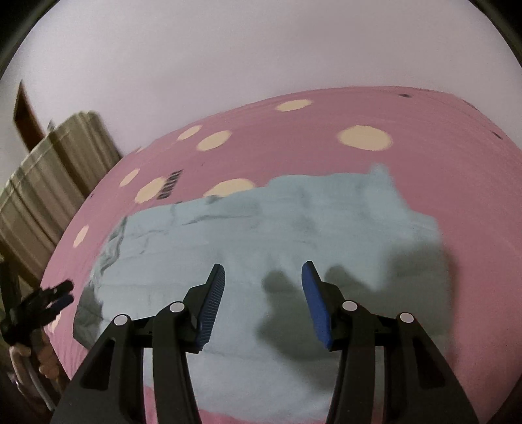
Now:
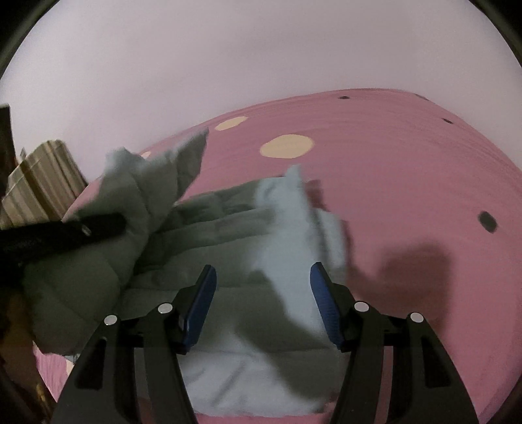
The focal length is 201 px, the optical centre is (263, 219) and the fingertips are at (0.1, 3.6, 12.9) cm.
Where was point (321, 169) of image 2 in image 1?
[406, 167]
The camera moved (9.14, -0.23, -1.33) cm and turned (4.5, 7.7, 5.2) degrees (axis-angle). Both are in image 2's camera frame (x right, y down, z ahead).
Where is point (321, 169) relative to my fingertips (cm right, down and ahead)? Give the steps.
Match in image 1: (406, 167)
Lens distortion: too large to triangulate
Depth by eye ≈ 29.9 cm
Right of the camera ≈ 9.2 cm
Down from the camera ≈ -7.7 cm
Offset = (right, down, depth) − fingertips = (9.2, -7.7, 29.9) − (0.1, 3.6, 12.9) = (9.1, -11.3, 17.0) cm
Between the fingers? no
